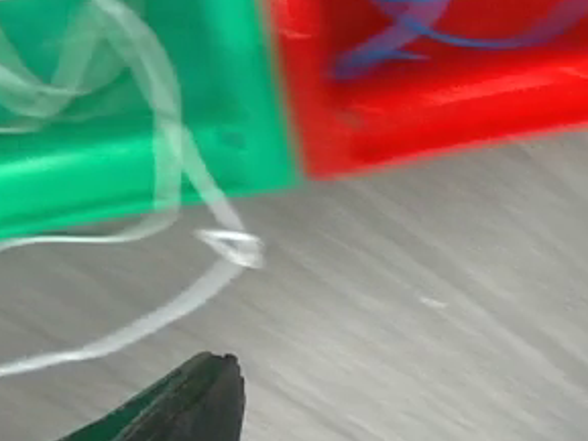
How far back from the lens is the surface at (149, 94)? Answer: 9.7 in
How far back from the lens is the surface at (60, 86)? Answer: 9.7 in
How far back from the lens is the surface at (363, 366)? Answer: 10.5 in
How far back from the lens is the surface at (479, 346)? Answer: 10.5 in
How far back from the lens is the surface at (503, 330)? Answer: 10.5 in
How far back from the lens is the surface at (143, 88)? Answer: 9.7 in
